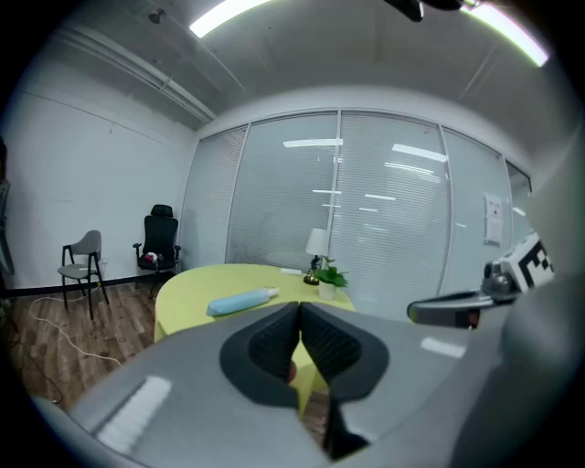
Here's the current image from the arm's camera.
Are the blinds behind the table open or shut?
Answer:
shut
Check if the point at pixel (239,301) is closer to camera than the point at (332,288). (yes/no)
Answer:
yes
Can you measure the point at pixel (239,301) to the point at (246,170)?
Answer:
55.0 inches
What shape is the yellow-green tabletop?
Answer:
rounded
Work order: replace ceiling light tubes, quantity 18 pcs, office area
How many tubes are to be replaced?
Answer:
18 pcs
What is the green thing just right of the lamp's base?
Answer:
a potted plant
